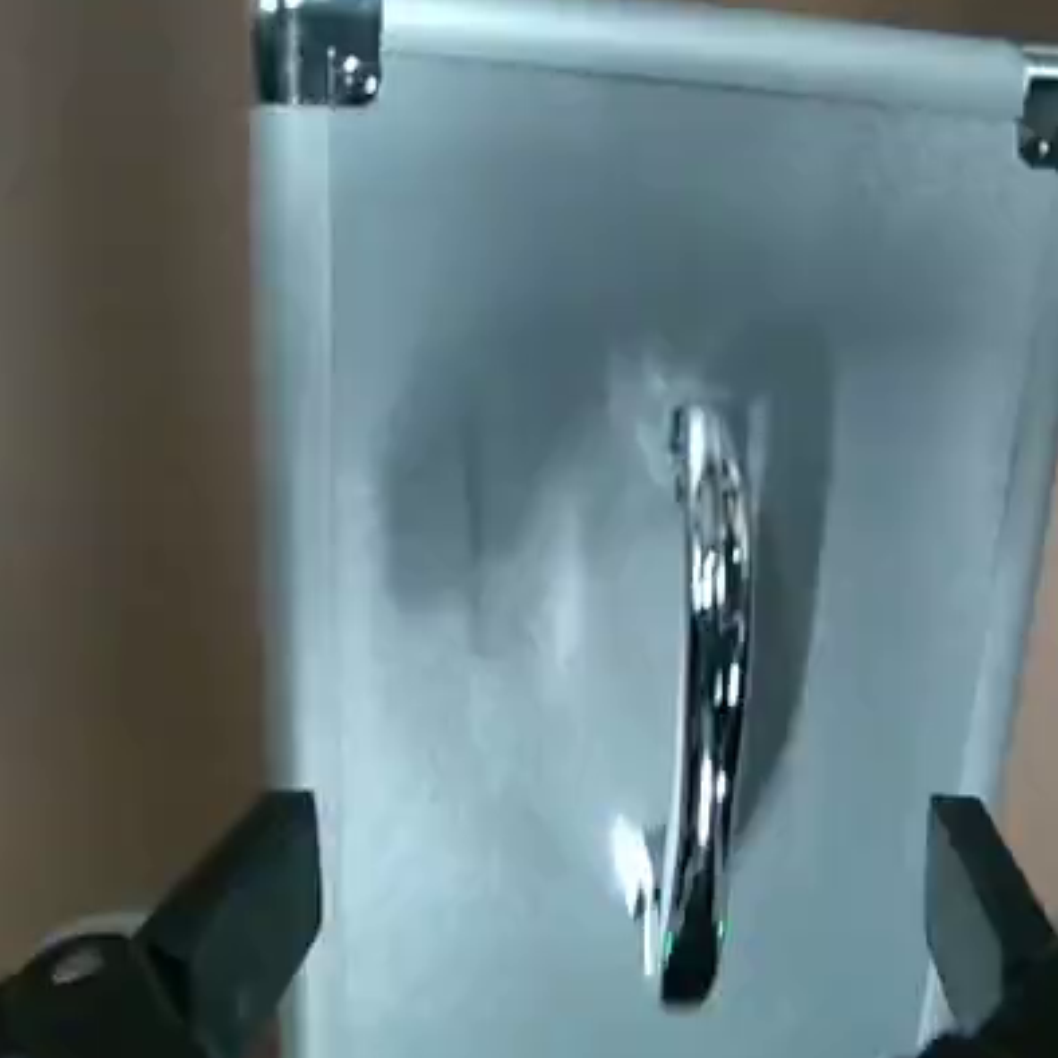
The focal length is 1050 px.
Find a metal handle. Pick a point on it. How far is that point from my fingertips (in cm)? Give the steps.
Where the fingertips would meet: at (628, 812), depth ~ 15.6 cm
Metal handle: at (688, 914), depth ~ 19.3 cm
Ahead = object depth - fingertip depth = 19.3 - 15.6 = 3.7 cm
Right of the fingertips ~ 0.9 cm
Down from the fingertips ~ 3.1 cm
Total distance = sqrt(ahead**2 + right**2 + down**2) = sqrt(3.7**2 + 0.9**2 + 3.1**2) = 4.9 cm
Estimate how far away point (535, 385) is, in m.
0.178
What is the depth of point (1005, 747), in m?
0.211
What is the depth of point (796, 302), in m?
0.179
